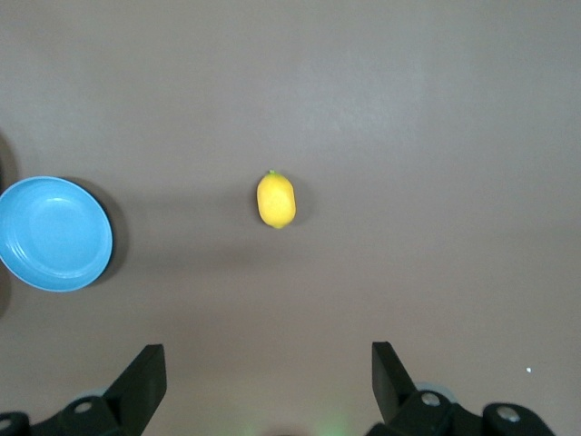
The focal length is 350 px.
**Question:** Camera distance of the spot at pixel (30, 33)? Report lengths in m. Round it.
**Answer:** about 0.54 m

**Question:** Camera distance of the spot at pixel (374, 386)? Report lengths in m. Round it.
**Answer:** about 0.14 m

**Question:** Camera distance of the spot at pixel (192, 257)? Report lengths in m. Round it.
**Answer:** about 0.62 m

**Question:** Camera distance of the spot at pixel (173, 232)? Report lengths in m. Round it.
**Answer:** about 0.61 m

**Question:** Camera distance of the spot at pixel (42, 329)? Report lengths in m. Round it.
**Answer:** about 0.64 m

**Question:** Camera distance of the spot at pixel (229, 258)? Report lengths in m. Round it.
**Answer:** about 0.62 m

